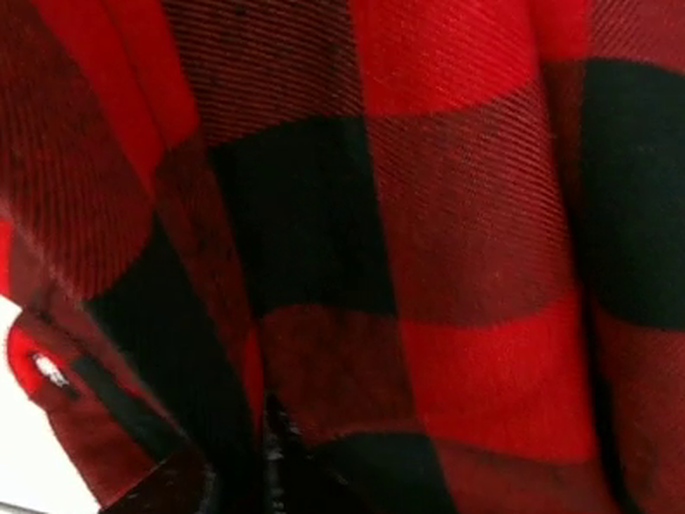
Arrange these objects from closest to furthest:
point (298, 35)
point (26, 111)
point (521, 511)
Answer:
1. point (26, 111)
2. point (298, 35)
3. point (521, 511)

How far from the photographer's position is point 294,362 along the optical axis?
0.13 m

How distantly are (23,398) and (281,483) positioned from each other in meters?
0.14

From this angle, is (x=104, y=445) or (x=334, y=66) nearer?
(x=334, y=66)

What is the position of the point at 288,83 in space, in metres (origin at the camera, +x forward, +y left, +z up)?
(0.109, 0.009, 0.027)

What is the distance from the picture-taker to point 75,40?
9.0cm

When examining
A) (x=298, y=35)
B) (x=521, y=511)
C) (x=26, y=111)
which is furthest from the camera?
(x=521, y=511)

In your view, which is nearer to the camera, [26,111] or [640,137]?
[26,111]

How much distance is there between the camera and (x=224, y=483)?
0.09 meters

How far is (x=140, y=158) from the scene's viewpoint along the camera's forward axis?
3.89 inches

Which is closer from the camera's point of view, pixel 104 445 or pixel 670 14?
pixel 670 14

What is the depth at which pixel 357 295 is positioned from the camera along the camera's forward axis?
4.82 inches

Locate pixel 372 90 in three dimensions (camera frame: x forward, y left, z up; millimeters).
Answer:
(107, -4, 25)

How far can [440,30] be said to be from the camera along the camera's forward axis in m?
0.10

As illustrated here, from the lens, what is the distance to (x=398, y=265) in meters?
0.12

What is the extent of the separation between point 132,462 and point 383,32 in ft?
0.33

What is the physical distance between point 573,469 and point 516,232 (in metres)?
0.05

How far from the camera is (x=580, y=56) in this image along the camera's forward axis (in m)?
0.12

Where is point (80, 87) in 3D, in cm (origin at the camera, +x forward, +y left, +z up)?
(8.9, 3.5, 2.3)

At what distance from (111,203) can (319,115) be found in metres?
0.04

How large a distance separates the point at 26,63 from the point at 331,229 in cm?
5.5

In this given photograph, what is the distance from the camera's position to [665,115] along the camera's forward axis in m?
0.12

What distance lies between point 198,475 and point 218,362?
0.02 m
